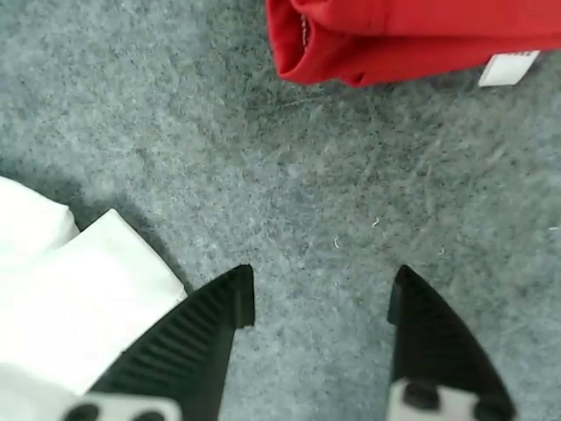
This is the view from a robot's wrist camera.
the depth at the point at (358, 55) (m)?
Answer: 0.116
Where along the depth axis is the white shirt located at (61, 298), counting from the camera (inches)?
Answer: 6.2
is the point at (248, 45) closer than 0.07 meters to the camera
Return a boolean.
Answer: false
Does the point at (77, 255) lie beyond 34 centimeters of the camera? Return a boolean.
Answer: false
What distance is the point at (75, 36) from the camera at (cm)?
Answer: 14.9
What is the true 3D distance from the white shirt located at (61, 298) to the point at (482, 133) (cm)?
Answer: 17.9
